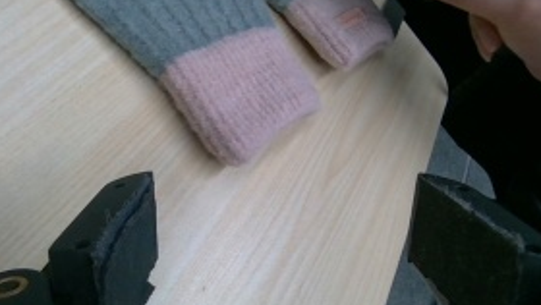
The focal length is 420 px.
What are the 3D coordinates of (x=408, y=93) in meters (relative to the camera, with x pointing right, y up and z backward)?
(0.103, 0.044, -0.324)

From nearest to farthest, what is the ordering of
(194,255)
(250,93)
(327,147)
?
(194,255)
(250,93)
(327,147)

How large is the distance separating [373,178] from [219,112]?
12.1 centimetres

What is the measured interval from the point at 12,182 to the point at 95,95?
47 millimetres

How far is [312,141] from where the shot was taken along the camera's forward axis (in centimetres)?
23.5

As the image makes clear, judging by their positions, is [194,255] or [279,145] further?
[279,145]

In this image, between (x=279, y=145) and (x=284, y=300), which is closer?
(x=284, y=300)

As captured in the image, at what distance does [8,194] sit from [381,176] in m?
0.204

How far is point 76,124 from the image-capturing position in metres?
0.155

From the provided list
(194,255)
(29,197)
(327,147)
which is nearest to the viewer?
(29,197)

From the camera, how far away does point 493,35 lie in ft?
0.850

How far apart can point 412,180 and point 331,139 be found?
0.248 ft

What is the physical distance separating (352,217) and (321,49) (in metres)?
0.100

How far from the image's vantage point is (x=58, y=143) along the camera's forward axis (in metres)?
0.148

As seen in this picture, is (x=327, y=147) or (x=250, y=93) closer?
(x=250, y=93)

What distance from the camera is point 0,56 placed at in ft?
0.482

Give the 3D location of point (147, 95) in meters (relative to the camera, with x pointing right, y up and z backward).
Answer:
(-0.053, 0.024, -0.180)

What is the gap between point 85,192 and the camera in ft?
0.486

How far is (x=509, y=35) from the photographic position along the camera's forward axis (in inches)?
9.55

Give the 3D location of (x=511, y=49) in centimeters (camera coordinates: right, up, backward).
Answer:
(13.9, 6.0, -25.4)

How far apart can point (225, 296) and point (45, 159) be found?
8.6 centimetres

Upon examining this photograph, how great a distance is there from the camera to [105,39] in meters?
0.176

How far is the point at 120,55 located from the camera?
0.585 feet
